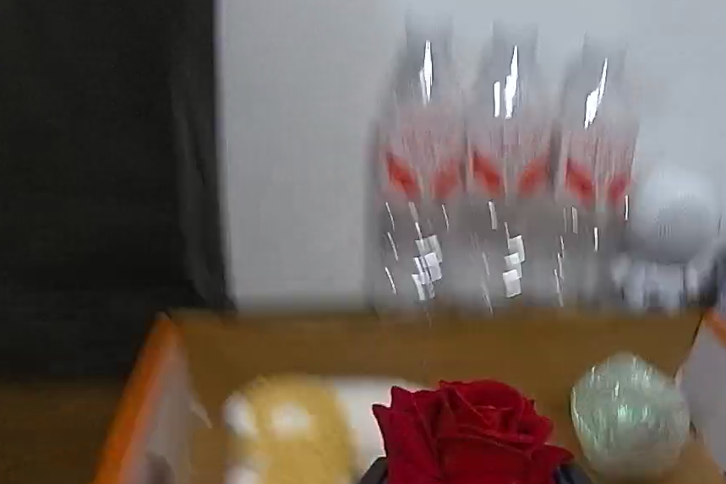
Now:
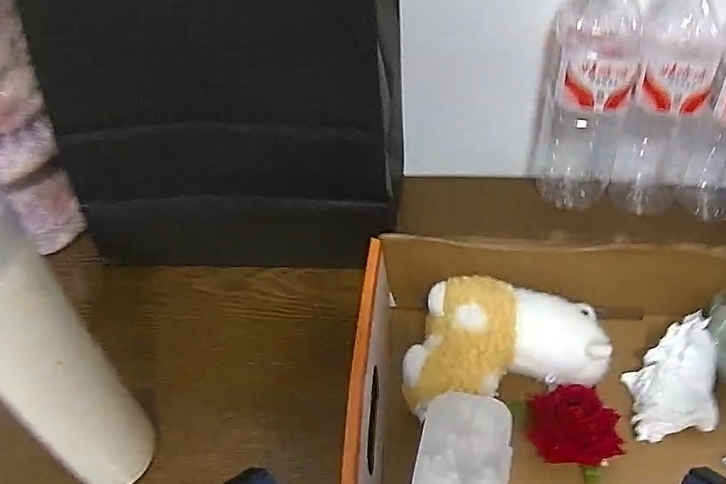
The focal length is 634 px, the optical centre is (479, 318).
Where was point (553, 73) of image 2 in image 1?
[377, 168]
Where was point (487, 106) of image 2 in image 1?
[316, 220]
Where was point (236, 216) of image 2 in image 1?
[44, 322]
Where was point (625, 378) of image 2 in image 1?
hidden
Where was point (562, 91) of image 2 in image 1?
[387, 181]
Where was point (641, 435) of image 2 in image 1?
out of view
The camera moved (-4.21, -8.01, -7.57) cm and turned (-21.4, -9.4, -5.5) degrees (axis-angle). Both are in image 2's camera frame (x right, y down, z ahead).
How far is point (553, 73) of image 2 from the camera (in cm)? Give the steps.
In image 1: (377, 168)
Lens distortion: too large to triangulate
Depth ~ 44.5 cm
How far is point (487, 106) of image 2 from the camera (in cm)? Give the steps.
In image 1: (316, 220)
Lens distortion: too large to triangulate
Depth ~ 50.2 cm
